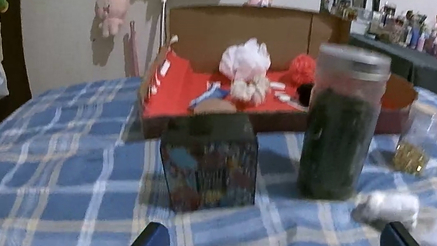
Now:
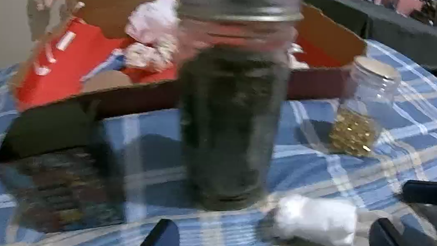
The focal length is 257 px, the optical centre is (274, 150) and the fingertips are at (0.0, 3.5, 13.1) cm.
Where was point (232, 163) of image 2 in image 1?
[339, 168]
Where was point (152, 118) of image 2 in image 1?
[267, 137]
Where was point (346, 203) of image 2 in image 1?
[411, 196]
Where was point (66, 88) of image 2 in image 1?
[175, 107]
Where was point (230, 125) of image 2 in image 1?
[344, 142]
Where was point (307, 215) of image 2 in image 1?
[387, 202]
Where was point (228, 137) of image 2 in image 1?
[341, 150]
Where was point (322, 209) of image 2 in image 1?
[397, 199]
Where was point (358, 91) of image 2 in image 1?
[412, 128]
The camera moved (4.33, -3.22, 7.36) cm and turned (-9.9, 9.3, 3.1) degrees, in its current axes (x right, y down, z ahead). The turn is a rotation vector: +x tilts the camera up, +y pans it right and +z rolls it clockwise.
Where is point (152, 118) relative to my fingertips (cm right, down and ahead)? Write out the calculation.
Match in image 1: (267, 137)
Lens distortion: too large to triangulate
Depth by eye ≈ 19.1 cm
Right of the camera ≈ -9.9 cm
Down from the camera ≈ -2.6 cm
From the fingertips = (right, down, depth) - fingertips = (-9.9, -2.6, 19.1) - (0.0, 3.5, 13.1) = (-9.9, -6.1, 6.0) cm
If I closed now, would that point be between the fingertips? no
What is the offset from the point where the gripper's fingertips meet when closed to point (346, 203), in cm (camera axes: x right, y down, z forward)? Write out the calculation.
Match in image 1: (411, 196)
Lens distortion: large, but it has little effect on this depth
Without the rotation = (411, 196) rotated by (9.9, -9.3, -3.1) degrees = (361, 144)
Parallax in y = 144 - 203 = -59 px
Pixels from centre = 144 - 150 = -6 px
Depth = (focal length * move down - pixels from centre * move ahead) / parallax = (257 * (-3.22) - (-6) * 7.36) / (-59) = (-827.54 - (-44.16)) / (-59) = -783.38 / (-59) = 13.3 cm
Right of the camera ≈ 3.9 cm
Down from the camera ≈ 2.9 cm
From the fingertips = (right, down, depth) - fingertips = (3.9, 2.9, 13.3) - (0.0, 3.5, 13.1) = (3.9, -0.6, 0.2) cm
If I closed now, would that point be between the fingertips? maybe
